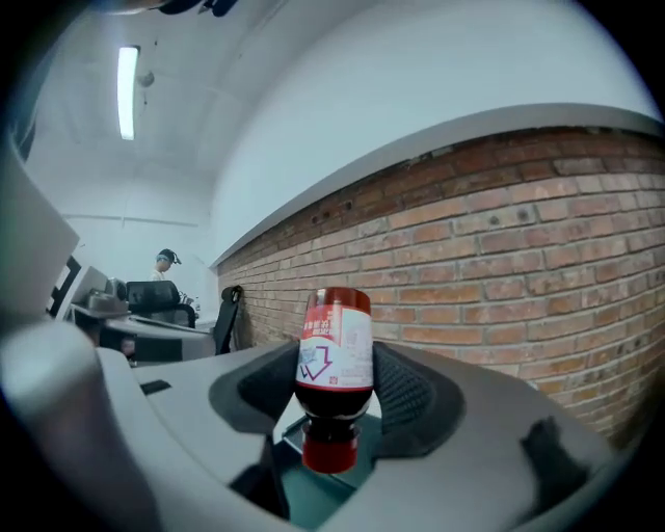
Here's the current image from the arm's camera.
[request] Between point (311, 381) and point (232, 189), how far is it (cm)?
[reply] 177.2 cm
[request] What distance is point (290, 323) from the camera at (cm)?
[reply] 83.0 cm
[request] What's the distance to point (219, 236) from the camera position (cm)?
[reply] 152.3 cm
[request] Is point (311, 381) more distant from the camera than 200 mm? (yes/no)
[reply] no
